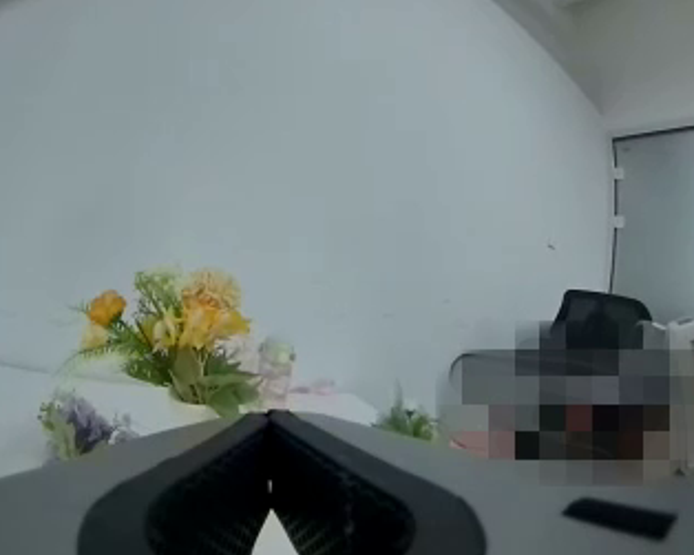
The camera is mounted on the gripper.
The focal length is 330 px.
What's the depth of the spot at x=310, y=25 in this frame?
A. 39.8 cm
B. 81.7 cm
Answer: B
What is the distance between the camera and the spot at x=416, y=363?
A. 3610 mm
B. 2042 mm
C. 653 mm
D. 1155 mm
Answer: D
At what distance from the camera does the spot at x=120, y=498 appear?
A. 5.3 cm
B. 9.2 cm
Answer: A
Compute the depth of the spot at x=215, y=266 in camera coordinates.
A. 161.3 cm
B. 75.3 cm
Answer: B
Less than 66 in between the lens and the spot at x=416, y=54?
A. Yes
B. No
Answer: A
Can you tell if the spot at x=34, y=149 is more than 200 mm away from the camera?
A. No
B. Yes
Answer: B
